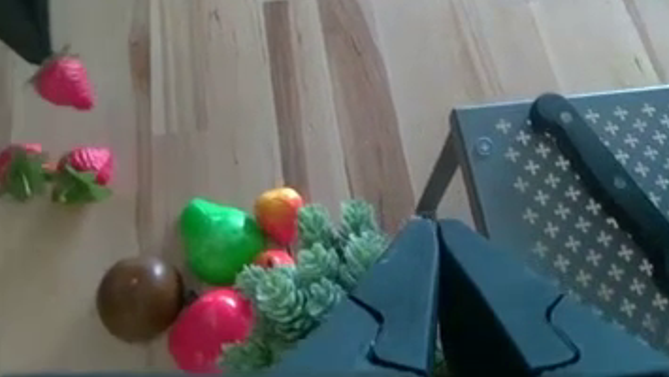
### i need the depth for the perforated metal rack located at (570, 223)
roughly 0.276m

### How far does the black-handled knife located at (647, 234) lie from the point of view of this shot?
roughly 0.268m

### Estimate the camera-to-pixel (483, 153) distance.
roughly 0.289m

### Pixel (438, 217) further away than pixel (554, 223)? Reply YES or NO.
YES

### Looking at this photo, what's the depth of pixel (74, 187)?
roughly 0.403m

